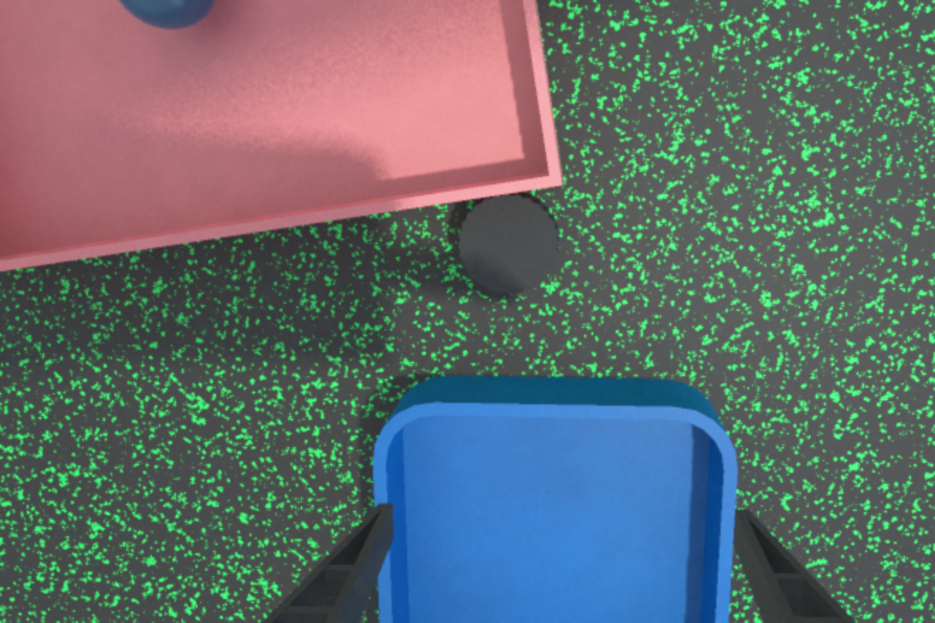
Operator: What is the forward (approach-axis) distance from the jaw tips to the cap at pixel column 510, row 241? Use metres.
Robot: 0.152 metres.
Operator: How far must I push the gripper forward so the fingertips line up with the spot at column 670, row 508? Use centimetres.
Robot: 16.7 centimetres.
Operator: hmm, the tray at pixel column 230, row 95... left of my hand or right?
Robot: Left.
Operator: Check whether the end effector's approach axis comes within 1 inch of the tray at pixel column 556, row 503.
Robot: No.
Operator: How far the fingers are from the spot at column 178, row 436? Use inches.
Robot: 10.0 inches.
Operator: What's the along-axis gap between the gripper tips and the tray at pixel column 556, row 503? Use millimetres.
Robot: 167 millimetres.
